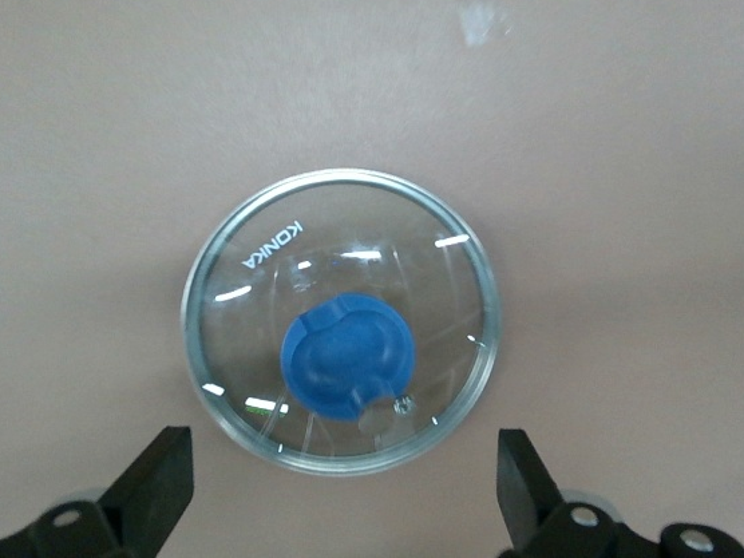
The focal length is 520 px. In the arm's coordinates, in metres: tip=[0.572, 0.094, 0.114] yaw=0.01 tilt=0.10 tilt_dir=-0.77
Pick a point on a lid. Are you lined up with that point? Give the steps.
Lid: pixel (341, 309)
Where the gripper would land: (346, 353)
Gap right in the picture ≈ -0.001 m
Gap up in the picture ≈ 0.020 m
Picture right, in the arm's axes = (cos(yaw), sin(yaw)) = (cos(0.01), sin(0.01)) = (1.000, 0.010)
Picture up, in the arm's axes = (-sin(yaw), cos(yaw)) = (-0.010, 1.000)
Move = gap right × picture right + gap up × picture up = -0.001 × (1.000, 0.010) + 0.020 × (-0.010, 1.000) = (-0.001, 0.020) m
New position = tip + move = (0.572, 0.094) + (-0.001, 0.020) = (0.571, 0.114) m
Distance to move = √((-0.001)² + 0.020²) = 0.02002 m
Lined up (within 0.02 m)? 0.02002 ≥ 0.02, so no
